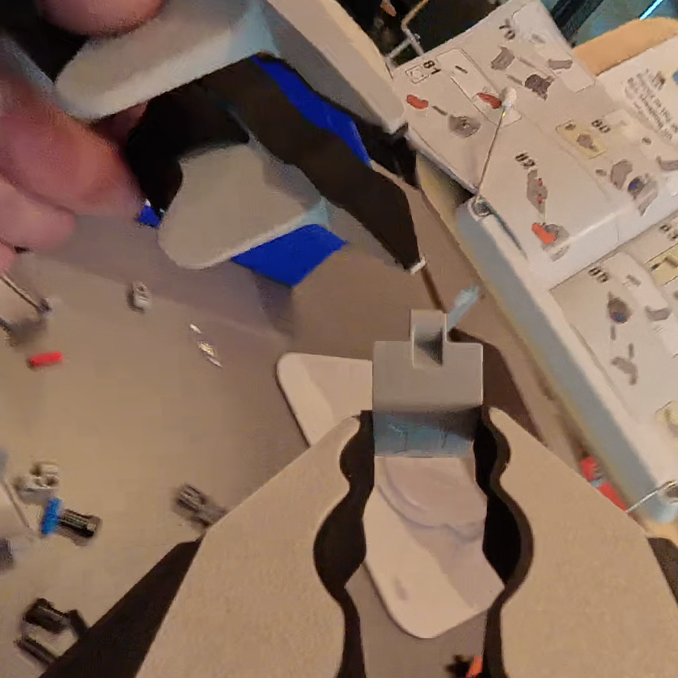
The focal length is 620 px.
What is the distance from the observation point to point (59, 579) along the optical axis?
0.860ft

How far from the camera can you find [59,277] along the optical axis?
38.2cm

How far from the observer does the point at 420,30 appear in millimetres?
3222

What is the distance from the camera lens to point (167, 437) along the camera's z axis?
0.351 metres

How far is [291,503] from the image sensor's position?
0.099 m

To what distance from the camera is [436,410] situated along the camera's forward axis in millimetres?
132

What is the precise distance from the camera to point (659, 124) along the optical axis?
0.405m

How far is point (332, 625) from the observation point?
73mm

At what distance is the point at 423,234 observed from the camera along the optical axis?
32.36 inches
